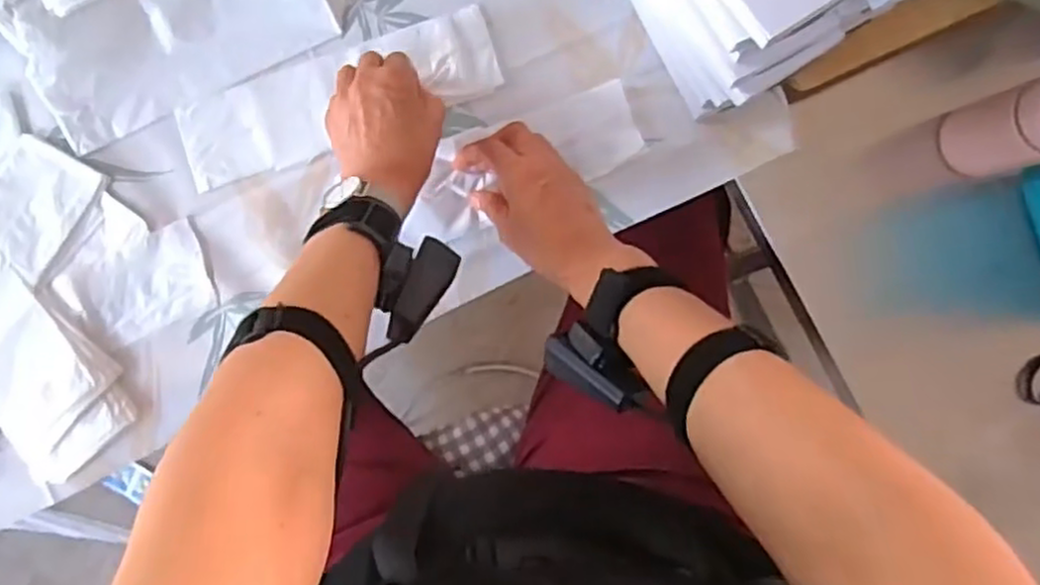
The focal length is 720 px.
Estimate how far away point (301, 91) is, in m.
0.61
